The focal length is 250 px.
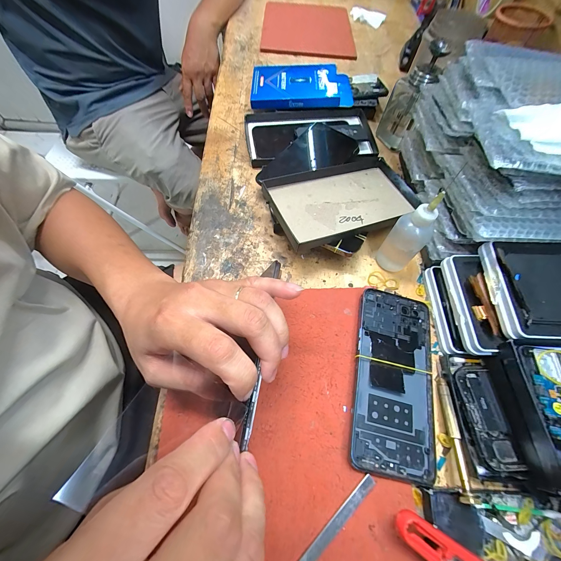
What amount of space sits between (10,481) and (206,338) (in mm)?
230

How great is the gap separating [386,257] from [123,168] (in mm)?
698

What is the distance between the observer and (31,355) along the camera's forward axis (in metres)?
0.249

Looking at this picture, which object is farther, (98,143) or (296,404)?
(98,143)

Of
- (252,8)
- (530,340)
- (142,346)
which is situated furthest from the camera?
(252,8)

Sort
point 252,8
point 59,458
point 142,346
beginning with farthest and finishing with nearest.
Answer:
point 252,8
point 59,458
point 142,346

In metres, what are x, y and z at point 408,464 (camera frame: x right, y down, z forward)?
(0.105, 0.151, 0.209)

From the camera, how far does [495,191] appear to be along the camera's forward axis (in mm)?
234

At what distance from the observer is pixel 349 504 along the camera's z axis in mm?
196

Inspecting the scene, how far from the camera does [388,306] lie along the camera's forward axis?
268mm

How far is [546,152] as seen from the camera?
193mm

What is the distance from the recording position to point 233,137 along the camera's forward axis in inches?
15.49

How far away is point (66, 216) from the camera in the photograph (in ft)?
0.971

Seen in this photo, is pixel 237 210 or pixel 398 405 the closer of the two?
pixel 398 405

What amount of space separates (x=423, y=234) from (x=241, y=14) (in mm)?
687

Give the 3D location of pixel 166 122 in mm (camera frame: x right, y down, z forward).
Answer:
(-301, -417, 670)

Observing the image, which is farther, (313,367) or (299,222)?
(299,222)

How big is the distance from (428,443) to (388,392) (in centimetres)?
4.9

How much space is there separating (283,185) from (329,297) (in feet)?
0.477

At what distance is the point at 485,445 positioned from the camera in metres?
0.208

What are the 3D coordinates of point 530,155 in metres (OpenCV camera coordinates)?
(0.190, -0.095, 0.194)

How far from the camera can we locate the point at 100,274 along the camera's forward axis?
24.0 cm

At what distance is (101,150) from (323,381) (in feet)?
2.513
